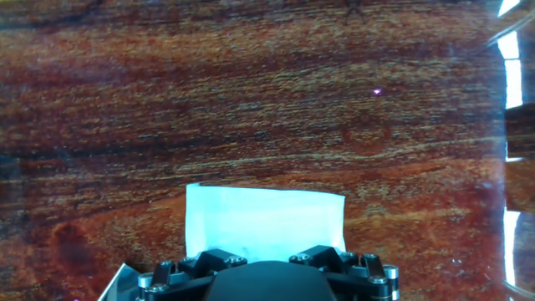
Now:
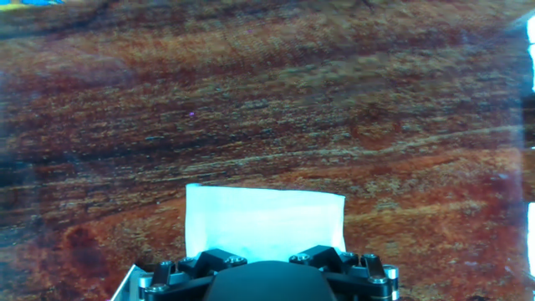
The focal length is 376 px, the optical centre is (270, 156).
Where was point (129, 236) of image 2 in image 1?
[120, 234]
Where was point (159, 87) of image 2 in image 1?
[153, 85]
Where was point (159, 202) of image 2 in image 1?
[151, 201]
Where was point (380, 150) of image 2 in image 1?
[371, 155]
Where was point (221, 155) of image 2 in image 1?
[215, 156]
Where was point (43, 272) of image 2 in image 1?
[28, 269]
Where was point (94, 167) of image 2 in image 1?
[85, 164]
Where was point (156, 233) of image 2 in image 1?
[147, 232]
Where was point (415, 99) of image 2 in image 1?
[404, 108]
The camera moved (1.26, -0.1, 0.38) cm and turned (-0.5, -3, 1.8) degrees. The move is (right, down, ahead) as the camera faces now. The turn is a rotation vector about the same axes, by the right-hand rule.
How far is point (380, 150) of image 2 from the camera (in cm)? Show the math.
Match in image 1: (371, 155)
Lens distortion: small
With the camera's turn undone = (371, 155) rotated by (0.5, 3, -1.8) degrees = (392, 148)
Shift in x = 392 - 380 = 12 px
Pixels from centre = 392 - 270 = 122 px
Depth = (focal length × move right - pixels from centre × move ahead) / shift = (376 × 1.26 - 122 × 0.38) / 12 = (473.76 - 46.36) / 12 = 427.4 / 12 = 35.6 cm
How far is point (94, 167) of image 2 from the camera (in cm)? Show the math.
Match in image 1: (85, 164)
Lens distortion: small
With the camera's turn undone = (85, 164) rotated by (0.5, 3, -1.8) degrees = (109, 166)
Shift in x = 109 - 94 = 15 px
Pixels from centre = 109 - 270 = -161 px
Depth = (focal length × move right - pixels from centre × move ahead) / shift = (376 × 1.26 - (-161) × 0.38) / 15 = (473.76 - (-61.18)) / 15 = 534.94 / 15 = 35.7 cm
